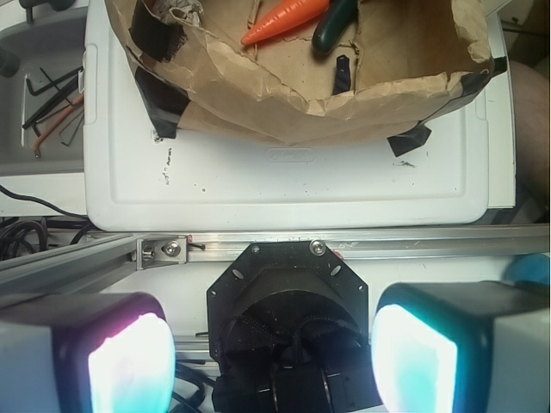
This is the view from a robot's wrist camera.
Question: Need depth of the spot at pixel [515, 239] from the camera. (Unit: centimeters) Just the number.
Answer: 28.9

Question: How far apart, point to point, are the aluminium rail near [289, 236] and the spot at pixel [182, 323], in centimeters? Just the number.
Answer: 16.5

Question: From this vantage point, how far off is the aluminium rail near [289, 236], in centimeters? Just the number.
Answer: 29.3

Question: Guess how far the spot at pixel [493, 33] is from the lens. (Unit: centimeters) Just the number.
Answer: 28.0

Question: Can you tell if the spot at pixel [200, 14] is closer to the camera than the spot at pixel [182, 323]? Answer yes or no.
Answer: yes

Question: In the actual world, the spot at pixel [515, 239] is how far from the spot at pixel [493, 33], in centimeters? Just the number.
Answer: 22.9

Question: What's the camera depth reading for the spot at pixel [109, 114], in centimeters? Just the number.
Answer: 28.4

